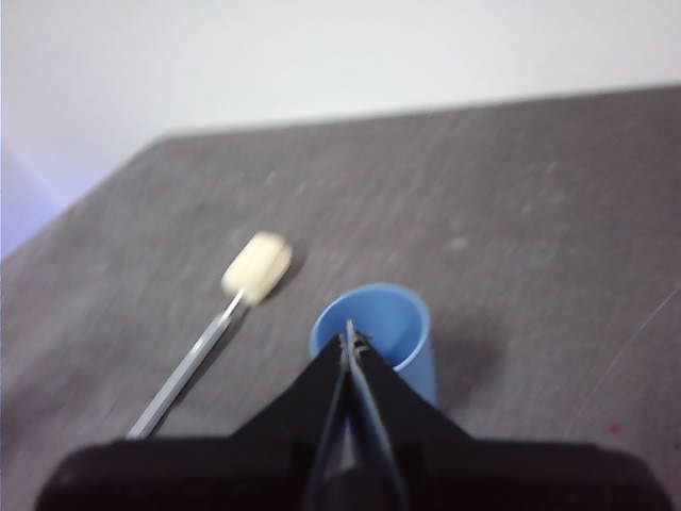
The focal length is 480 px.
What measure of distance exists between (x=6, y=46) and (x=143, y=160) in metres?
0.466

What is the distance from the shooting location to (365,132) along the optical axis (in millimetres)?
795

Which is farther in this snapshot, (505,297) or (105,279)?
(105,279)

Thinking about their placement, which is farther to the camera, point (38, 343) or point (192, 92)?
point (192, 92)

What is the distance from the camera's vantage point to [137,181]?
920 mm

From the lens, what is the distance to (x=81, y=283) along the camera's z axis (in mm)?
693

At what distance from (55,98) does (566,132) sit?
1.147 m

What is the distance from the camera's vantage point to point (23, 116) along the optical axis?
1267 mm

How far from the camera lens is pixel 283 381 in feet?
1.499

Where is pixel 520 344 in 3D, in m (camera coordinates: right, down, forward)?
(0.147, 0.077, 0.412)

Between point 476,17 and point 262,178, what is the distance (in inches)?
15.48

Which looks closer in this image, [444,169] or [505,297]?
[505,297]

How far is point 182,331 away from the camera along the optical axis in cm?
55.1

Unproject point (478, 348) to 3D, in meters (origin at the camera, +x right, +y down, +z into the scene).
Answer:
(0.113, 0.083, 0.420)

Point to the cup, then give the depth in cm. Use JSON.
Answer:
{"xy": [375, 333], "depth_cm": 38.3}

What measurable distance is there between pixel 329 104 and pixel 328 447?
0.827 meters

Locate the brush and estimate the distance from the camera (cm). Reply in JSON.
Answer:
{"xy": [218, 325], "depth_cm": 52.8}

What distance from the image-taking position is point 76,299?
26.18 inches

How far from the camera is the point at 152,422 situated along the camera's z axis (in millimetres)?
462
